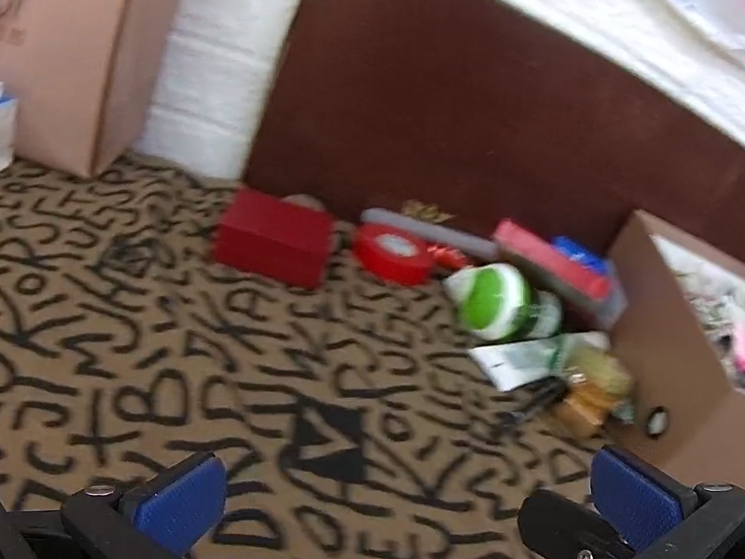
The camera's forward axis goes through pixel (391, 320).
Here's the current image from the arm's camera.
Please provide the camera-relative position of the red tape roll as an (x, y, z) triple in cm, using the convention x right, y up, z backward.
(-1.5, 5.4, -49.0)
